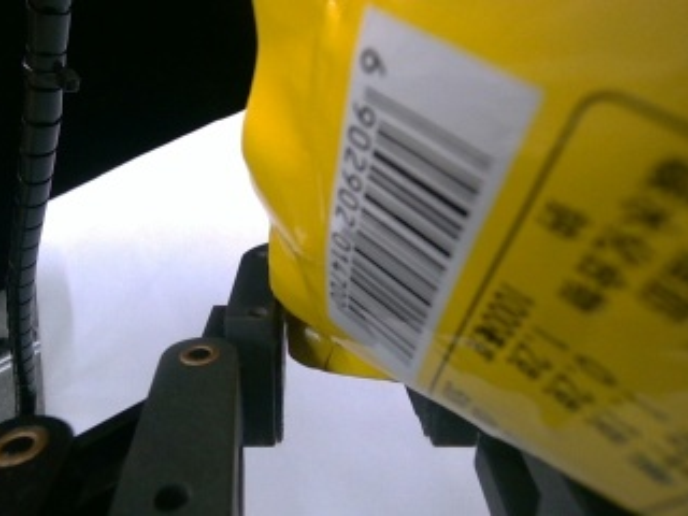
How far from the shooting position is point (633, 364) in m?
0.045

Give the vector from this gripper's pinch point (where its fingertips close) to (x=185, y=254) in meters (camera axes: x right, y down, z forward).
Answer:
(-0.106, -0.009, 0.197)

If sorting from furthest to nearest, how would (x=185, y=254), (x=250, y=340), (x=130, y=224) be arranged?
(x=130, y=224)
(x=185, y=254)
(x=250, y=340)

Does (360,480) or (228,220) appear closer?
(360,480)

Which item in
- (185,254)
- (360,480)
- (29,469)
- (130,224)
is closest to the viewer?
(29,469)

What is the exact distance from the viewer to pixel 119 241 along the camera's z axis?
13.07 inches

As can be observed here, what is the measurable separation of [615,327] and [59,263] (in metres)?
0.371

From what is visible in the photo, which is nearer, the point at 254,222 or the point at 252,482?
the point at 252,482

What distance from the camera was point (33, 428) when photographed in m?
0.061

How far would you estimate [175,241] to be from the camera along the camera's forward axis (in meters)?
0.320

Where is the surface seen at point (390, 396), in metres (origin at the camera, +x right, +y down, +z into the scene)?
(0.021, 0.064, 0.220)

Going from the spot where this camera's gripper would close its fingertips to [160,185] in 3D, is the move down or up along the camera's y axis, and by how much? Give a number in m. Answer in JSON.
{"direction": "up", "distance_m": 0.065}

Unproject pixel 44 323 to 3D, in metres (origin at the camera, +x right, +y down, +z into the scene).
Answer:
(-0.200, 0.044, 0.293)

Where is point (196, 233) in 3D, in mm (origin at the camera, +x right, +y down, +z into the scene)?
(-104, -18, 322)

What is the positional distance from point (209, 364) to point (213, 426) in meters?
0.014

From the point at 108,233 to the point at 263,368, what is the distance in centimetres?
30.7

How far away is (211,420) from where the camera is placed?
6.2cm

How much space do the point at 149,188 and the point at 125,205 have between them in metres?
0.024

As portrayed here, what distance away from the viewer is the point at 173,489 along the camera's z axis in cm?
5.2

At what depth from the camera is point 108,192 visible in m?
0.376

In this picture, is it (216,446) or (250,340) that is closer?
(216,446)

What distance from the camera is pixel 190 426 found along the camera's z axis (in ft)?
0.198

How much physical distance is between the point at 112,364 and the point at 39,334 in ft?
0.230

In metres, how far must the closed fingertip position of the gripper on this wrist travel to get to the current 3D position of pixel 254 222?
0.216

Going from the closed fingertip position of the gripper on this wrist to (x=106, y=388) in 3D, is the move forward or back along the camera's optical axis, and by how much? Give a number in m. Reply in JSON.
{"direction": "forward", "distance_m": 0.138}

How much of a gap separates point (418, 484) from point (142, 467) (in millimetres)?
164

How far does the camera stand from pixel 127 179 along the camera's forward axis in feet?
1.257
